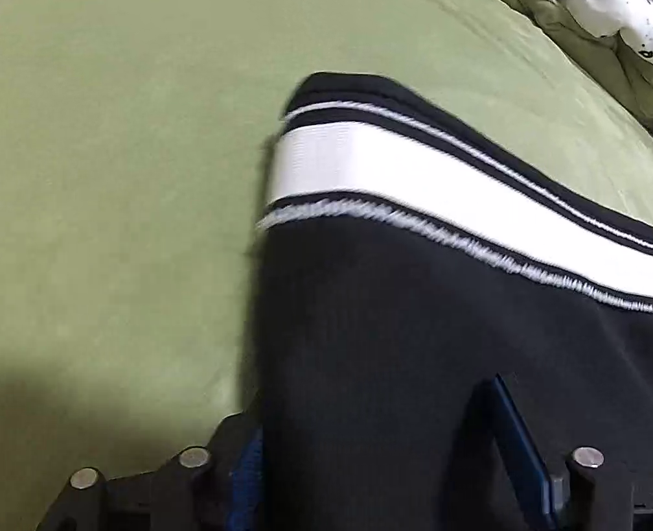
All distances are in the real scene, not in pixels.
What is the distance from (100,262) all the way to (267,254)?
0.179 ft

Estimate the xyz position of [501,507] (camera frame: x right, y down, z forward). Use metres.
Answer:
(0.050, 0.073, 0.095)

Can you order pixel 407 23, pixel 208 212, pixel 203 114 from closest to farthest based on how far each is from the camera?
pixel 208 212 < pixel 203 114 < pixel 407 23

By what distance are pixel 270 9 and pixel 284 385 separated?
9.00 inches

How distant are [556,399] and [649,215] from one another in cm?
34.4

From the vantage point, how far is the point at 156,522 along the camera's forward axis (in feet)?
0.185

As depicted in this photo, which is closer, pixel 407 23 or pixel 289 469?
pixel 289 469

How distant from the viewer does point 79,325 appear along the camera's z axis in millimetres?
97

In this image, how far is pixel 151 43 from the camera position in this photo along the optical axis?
164 millimetres

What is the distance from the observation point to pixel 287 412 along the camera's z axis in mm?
97

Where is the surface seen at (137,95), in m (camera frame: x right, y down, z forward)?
(-0.083, -0.071, 0.144)

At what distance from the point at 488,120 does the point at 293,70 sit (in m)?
0.140

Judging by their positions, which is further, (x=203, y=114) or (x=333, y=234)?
(x=203, y=114)

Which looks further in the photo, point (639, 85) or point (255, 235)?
point (639, 85)

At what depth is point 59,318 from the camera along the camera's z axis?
0.313 ft

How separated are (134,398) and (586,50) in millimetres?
780

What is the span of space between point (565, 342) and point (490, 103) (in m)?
0.199

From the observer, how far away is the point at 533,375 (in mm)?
127

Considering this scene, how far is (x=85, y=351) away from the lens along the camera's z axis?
0.094 metres

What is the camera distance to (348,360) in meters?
0.106

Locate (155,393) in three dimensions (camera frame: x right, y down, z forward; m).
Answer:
(-0.048, 0.034, 0.097)

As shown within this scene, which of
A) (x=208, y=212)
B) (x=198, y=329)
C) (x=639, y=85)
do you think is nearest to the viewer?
(x=198, y=329)

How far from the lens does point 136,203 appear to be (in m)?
0.122
